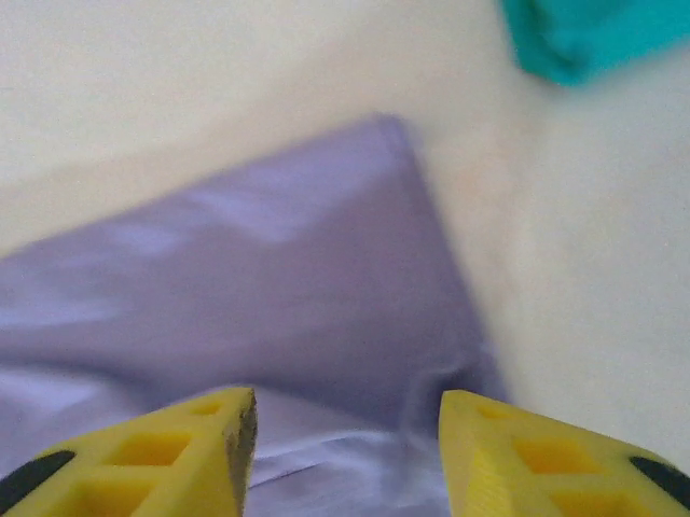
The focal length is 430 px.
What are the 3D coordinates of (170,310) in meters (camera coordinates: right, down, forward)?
(-0.071, 0.022, 0.175)

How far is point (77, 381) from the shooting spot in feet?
0.59

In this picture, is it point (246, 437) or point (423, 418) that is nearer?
point (246, 437)

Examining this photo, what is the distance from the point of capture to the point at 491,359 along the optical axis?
0.512ft

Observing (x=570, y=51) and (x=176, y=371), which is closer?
(x=570, y=51)

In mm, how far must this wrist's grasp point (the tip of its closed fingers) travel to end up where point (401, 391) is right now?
72

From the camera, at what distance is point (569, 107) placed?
0.501ft

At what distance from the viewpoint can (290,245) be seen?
0.17 meters

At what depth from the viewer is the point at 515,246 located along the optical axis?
0.15 m

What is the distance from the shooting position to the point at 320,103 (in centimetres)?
16.7

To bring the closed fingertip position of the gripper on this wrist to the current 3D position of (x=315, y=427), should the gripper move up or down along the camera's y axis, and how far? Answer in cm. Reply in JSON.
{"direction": "down", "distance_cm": 3.2}

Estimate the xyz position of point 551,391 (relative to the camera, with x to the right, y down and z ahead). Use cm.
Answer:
(7.6, 4.8, 15.3)

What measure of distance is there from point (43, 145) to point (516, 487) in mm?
218

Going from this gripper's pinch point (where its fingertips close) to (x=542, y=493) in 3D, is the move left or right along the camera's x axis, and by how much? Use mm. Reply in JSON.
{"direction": "right", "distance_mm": 25}

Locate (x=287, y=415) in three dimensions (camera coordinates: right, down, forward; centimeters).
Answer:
(-2.2, 6.2, 16.7)

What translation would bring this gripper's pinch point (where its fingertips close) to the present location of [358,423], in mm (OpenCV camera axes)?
(5, 30, 69)

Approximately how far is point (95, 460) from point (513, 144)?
0.15 metres

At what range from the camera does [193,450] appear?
65 mm

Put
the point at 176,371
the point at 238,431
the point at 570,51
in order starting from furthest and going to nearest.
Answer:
1. the point at 176,371
2. the point at 570,51
3. the point at 238,431

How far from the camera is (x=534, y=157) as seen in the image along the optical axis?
15.4 cm

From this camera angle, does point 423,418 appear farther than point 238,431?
Yes

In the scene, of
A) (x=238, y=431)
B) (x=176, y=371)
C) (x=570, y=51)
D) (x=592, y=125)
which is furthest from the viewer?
(x=176, y=371)

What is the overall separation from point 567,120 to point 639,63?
0.03 meters

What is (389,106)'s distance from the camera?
0.534 ft

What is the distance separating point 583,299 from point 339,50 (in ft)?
0.43

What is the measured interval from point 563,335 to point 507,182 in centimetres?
5.9

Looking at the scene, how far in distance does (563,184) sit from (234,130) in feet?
0.42
